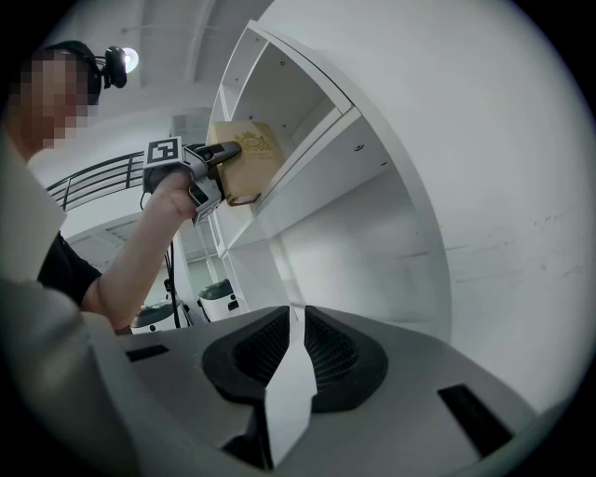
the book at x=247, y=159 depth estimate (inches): 10.9
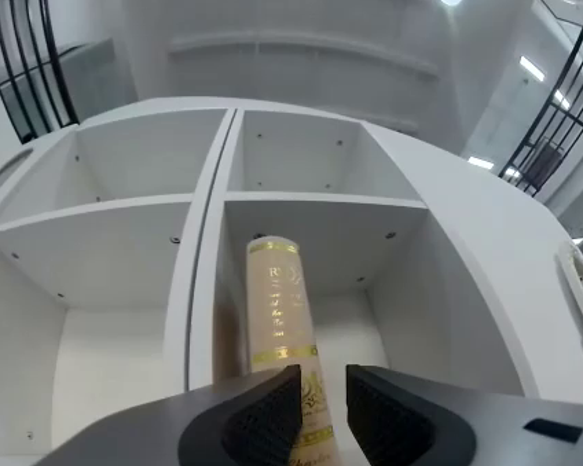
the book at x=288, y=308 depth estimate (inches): 5.3
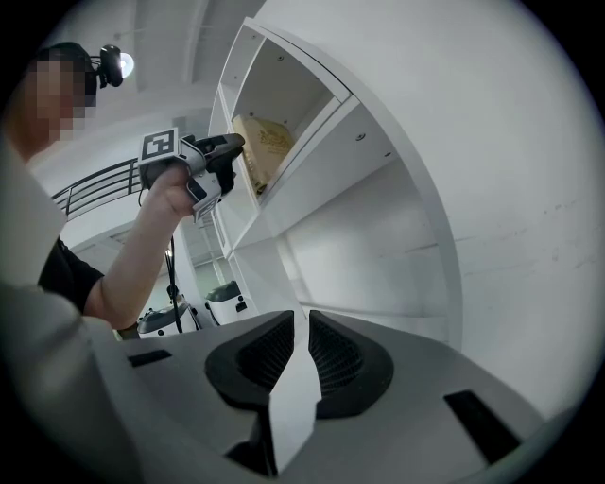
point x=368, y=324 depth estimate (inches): 3.1
